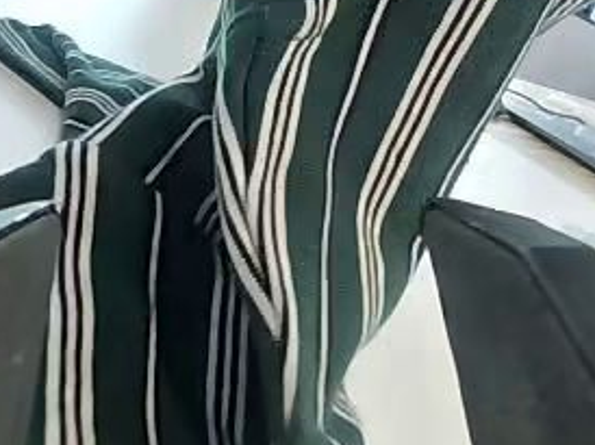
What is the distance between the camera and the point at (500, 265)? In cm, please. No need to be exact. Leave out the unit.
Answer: 8
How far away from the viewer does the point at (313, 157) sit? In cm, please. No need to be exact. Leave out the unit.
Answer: 13
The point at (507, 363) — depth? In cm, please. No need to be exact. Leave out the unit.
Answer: 8
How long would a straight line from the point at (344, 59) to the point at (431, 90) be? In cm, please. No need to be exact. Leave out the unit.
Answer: 2
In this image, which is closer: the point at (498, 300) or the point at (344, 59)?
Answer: point at (498, 300)
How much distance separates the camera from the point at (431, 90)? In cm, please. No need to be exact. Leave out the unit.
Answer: 13
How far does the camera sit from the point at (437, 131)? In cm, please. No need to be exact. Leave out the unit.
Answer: 14
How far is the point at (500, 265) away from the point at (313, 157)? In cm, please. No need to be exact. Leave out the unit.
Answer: 6
